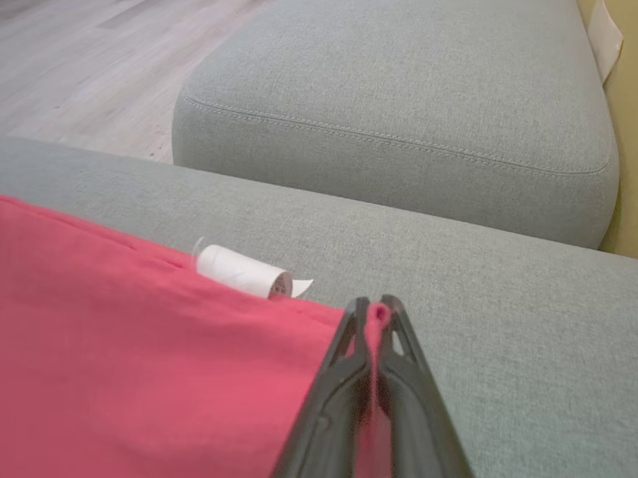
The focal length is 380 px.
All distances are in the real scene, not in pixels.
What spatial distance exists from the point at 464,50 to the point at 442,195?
0.23 meters

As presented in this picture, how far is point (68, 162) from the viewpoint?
1.162 feet

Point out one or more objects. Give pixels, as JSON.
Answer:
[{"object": "small white rolled label", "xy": [242, 273]}]

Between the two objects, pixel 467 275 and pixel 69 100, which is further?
pixel 69 100

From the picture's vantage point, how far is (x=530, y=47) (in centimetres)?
52.2

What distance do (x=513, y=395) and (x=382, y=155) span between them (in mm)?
305

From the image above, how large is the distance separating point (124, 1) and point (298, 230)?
198.2 cm

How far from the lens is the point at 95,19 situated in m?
1.65

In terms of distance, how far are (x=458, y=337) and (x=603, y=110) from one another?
433 mm

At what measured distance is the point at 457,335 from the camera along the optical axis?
0.659 ft

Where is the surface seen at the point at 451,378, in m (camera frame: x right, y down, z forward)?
(0.068, 0.072, 0.181)

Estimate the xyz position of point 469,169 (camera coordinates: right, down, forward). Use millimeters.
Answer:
(163, -76, 400)

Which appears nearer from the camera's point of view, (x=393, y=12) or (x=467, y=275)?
(x=467, y=275)

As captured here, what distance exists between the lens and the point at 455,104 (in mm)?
425

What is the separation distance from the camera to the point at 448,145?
1.329ft

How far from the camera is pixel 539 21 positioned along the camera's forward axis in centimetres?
59.2

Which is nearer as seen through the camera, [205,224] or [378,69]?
[205,224]

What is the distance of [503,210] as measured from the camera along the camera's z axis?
1.318ft
